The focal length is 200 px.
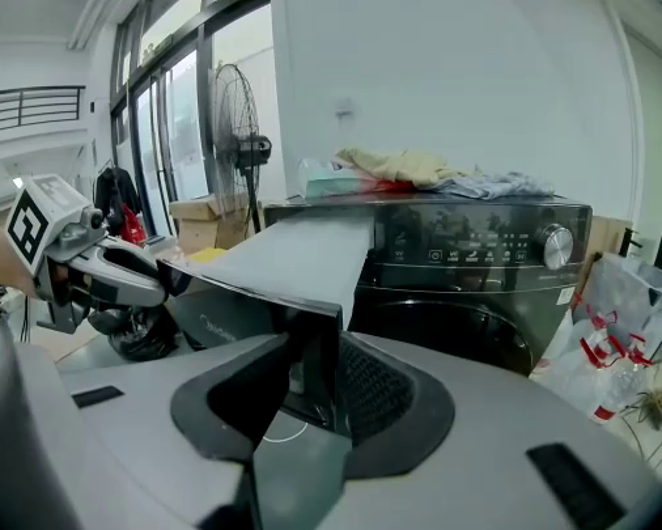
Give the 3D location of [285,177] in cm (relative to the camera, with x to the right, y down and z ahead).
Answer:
(-26.4, -51.3, 107.0)

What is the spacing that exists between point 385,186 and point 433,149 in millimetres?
692

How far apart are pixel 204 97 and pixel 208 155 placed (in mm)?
574

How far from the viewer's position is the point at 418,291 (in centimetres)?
30.9

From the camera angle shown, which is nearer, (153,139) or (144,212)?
(153,139)

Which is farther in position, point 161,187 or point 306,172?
point 161,187

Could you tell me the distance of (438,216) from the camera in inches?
10.14

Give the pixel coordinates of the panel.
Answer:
[321,347]

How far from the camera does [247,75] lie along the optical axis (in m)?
1.084

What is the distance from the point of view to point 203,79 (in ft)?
3.751

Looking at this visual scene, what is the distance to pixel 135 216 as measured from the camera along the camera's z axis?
1.951m

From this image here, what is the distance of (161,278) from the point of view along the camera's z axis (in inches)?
6.48

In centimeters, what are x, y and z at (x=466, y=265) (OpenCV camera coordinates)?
(20.3, 0.4, 27.0)

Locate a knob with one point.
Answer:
(557,246)

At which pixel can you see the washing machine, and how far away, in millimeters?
(488, 259), 257 millimeters

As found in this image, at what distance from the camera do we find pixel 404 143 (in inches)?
32.75

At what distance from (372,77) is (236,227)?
1227 millimetres

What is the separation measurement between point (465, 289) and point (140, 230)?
3.375 metres

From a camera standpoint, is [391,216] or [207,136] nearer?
[391,216]

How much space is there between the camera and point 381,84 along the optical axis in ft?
2.376
